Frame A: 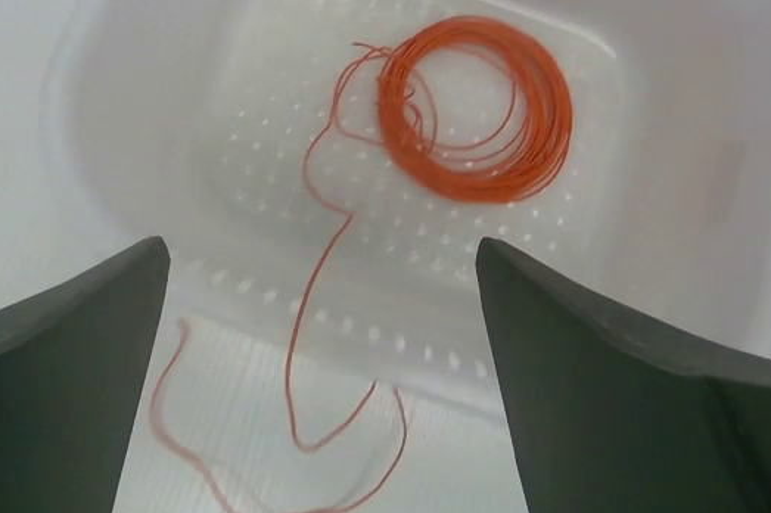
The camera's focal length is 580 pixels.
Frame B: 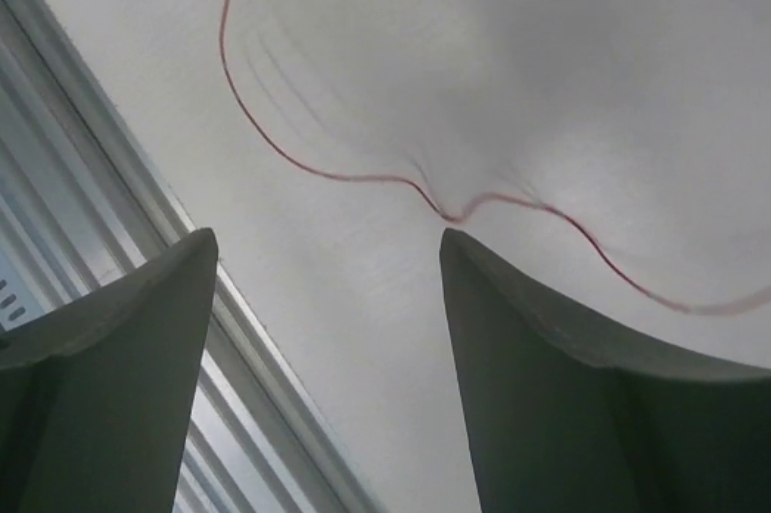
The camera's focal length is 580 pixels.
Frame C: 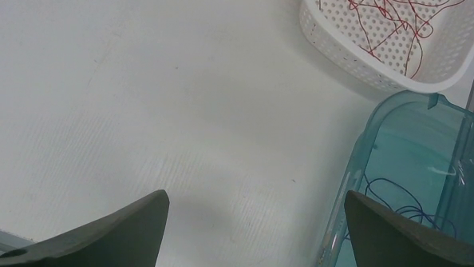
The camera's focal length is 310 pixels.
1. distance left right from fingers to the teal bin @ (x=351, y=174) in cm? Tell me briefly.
About 11.2 centimeters to the right, I think.
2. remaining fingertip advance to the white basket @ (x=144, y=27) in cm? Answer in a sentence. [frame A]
It's 17.8 centimeters.
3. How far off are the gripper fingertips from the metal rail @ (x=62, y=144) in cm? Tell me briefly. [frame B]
Roughly 23.8 centimeters.
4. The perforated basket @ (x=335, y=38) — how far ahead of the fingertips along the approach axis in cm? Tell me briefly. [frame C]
25.0 centimeters from the fingertips.
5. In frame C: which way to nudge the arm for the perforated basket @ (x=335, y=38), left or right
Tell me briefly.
Going by the photo, right.
